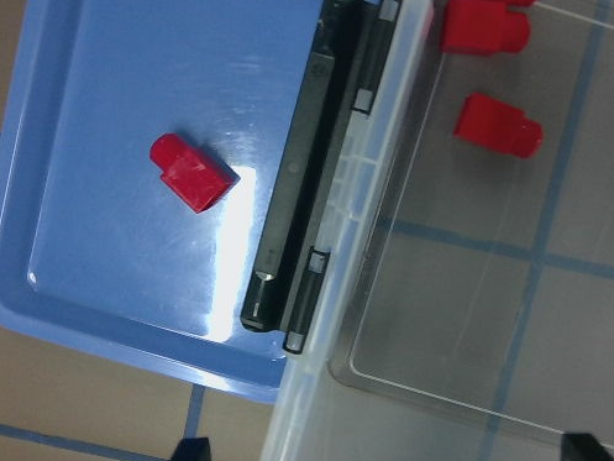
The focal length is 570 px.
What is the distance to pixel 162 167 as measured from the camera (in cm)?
39.5

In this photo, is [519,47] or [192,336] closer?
[519,47]

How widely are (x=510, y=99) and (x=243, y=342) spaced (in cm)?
25.5

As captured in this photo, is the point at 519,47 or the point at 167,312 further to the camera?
the point at 167,312

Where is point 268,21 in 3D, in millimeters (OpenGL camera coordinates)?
(-25, 139, -385)

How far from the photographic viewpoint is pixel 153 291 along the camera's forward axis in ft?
1.382

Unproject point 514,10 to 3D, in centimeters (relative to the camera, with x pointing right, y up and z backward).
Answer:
(13.4, 14.3, -36.5)

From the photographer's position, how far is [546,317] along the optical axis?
406mm

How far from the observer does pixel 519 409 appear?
1.369ft

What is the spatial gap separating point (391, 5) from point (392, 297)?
0.665ft

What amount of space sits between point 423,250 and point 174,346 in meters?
0.189

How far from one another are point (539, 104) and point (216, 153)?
222 millimetres

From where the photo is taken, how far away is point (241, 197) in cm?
40.6

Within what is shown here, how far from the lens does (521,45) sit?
0.361 meters

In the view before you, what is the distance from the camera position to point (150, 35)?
0.391 meters

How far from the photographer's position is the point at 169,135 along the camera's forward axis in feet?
1.292

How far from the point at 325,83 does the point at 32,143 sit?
207mm

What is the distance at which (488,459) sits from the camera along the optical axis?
41.7cm

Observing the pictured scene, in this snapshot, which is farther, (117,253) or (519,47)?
(117,253)

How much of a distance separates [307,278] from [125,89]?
192 millimetres

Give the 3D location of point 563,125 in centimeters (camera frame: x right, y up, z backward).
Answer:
(17.4, 7.1, -37.9)
